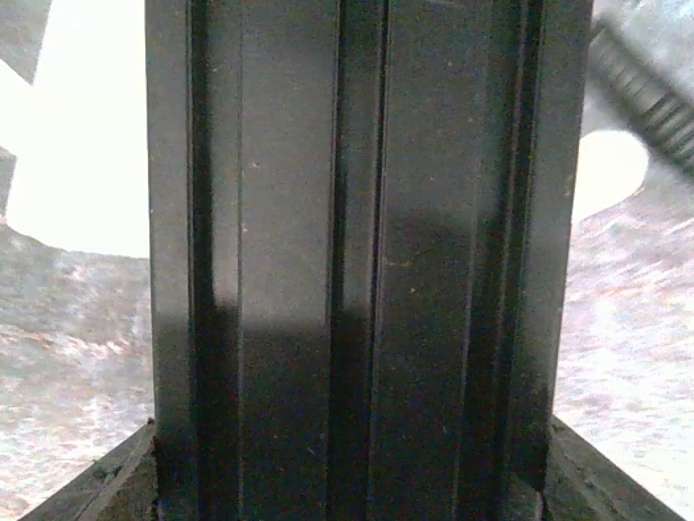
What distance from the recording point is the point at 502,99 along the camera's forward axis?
0.080 meters

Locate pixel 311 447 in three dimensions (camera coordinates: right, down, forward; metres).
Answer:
(-0.006, 0.029, 0.079)

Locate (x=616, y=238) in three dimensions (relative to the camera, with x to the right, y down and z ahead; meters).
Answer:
(0.092, -0.007, 0.174)

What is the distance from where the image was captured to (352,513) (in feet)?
0.279

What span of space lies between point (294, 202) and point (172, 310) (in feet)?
0.082

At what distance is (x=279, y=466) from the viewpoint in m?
0.080

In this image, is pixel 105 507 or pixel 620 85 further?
pixel 620 85

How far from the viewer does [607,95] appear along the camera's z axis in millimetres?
180

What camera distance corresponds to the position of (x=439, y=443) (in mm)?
81

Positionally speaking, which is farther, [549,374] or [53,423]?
[53,423]

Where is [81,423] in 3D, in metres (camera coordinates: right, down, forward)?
(-0.081, 0.050, 0.155)

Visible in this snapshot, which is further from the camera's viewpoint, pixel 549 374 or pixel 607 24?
pixel 607 24

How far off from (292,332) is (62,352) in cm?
11.5

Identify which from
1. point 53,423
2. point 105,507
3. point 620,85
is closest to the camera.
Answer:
point 105,507

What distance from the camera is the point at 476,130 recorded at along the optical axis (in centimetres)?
7.8

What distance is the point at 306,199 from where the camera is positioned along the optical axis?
77 millimetres

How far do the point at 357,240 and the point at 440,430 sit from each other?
33mm

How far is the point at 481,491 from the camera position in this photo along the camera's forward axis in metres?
0.084

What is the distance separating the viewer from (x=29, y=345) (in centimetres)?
15.9

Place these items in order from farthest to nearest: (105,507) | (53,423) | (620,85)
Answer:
(620,85) → (53,423) → (105,507)

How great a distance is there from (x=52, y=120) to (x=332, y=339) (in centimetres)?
13.9

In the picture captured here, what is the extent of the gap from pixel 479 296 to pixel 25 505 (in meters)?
0.151

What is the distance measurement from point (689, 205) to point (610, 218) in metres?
0.030
